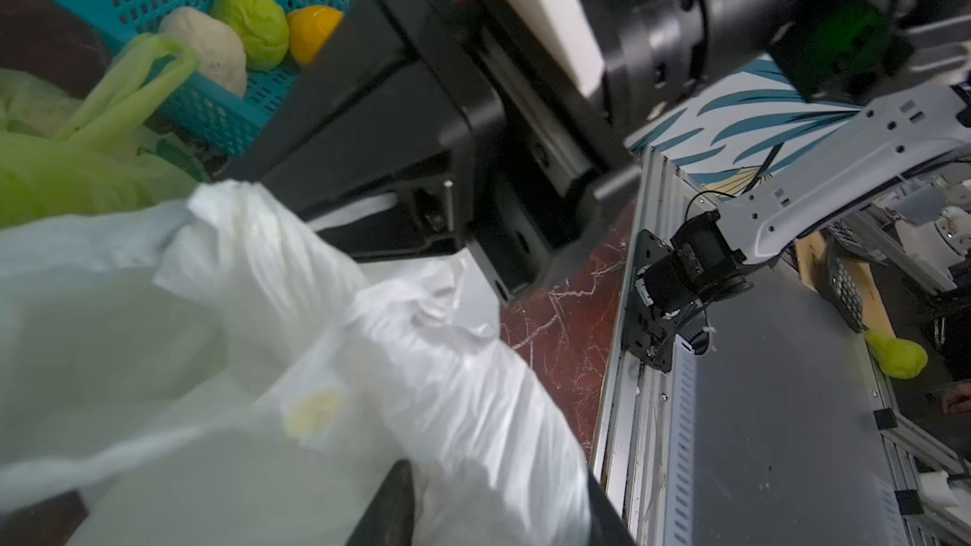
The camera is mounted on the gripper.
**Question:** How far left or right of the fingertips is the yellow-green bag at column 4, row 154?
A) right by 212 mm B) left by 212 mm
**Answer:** B

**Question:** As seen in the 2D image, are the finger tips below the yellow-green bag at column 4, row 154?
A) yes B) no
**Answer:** A

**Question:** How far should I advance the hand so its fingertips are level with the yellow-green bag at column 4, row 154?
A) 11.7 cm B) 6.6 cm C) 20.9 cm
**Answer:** A

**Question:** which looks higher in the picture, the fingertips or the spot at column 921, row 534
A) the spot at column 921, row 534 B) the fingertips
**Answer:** B

